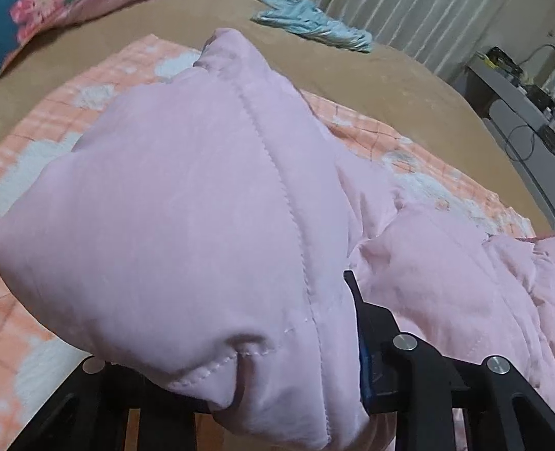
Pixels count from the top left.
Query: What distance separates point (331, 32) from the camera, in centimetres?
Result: 86.2
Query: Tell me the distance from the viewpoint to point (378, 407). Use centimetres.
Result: 6.5
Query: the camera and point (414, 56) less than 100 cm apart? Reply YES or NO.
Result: NO
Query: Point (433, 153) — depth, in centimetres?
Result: 62.8
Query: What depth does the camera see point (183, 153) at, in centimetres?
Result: 6.4
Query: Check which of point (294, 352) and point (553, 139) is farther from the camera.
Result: point (553, 139)
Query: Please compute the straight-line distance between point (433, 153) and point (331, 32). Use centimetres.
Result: 54.4
